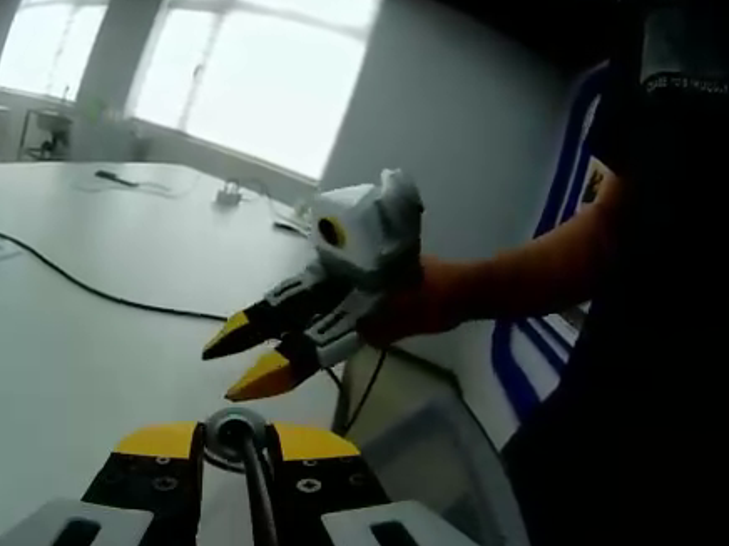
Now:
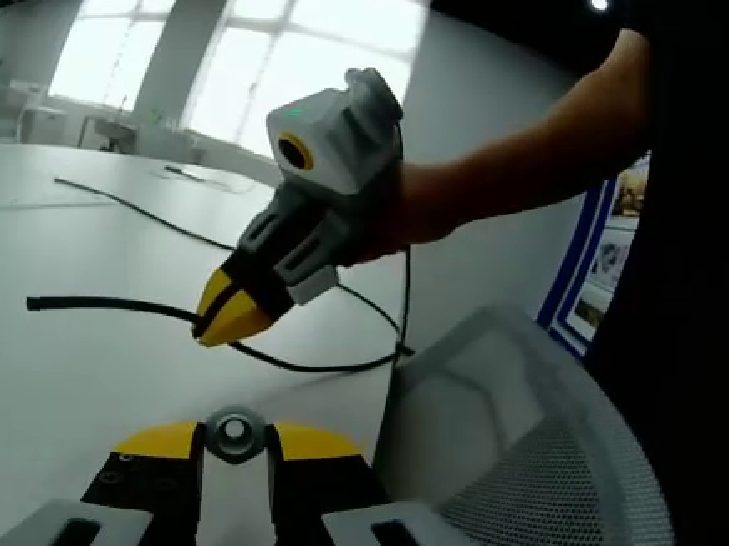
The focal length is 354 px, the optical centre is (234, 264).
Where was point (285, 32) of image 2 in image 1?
[232, 11]
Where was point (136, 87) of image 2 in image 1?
[78, 76]
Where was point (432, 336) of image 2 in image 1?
hidden
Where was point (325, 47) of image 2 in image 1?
[274, 25]
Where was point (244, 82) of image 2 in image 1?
[189, 65]
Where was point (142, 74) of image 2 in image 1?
[85, 62]
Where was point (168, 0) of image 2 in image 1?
out of view
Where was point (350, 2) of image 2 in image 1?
out of view
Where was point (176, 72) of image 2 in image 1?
[119, 58]
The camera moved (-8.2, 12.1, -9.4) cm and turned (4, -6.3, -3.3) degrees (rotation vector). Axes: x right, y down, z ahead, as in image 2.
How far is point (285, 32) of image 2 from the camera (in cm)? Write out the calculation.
In image 1: (232, 11)
Lens distortion: too large to triangulate
Estimated depth ≈ 259.2 cm
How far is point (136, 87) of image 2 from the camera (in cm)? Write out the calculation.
In image 1: (78, 76)
Lens distortion: too large to triangulate
Estimated depth ≈ 337.5 cm
